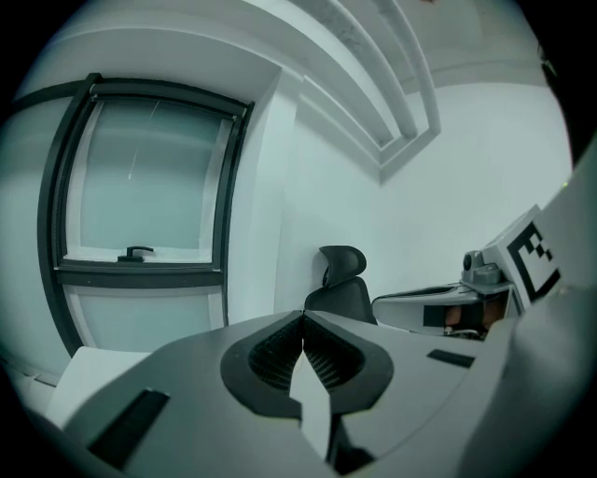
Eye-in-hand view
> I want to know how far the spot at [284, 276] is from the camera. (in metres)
Approx. 0.533 m
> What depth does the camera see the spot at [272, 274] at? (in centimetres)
Approx. 45.2 cm
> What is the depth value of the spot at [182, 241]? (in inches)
Approx. 20.6 in
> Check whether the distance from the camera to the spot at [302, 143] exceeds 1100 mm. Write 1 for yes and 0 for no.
0
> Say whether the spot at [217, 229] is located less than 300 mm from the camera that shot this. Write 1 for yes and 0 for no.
0
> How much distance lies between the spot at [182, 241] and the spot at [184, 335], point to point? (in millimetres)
Approx. 503 mm
